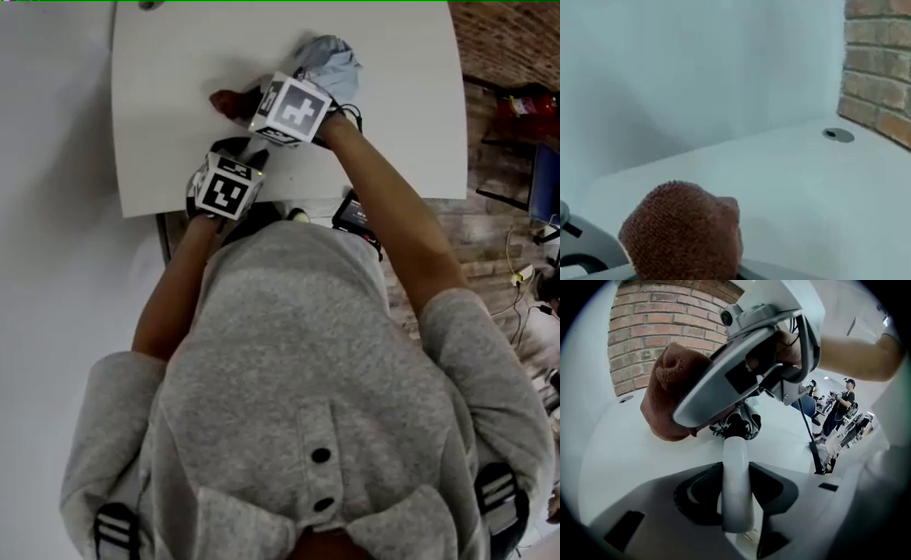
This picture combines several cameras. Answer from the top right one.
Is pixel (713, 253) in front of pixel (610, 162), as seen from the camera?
yes

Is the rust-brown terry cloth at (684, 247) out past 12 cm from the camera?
no

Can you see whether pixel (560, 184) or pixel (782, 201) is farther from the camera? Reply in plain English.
Pixel (560, 184) is further.

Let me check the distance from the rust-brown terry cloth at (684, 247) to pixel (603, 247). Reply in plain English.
Approximately 9 cm.

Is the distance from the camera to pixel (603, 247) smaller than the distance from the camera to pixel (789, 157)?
yes

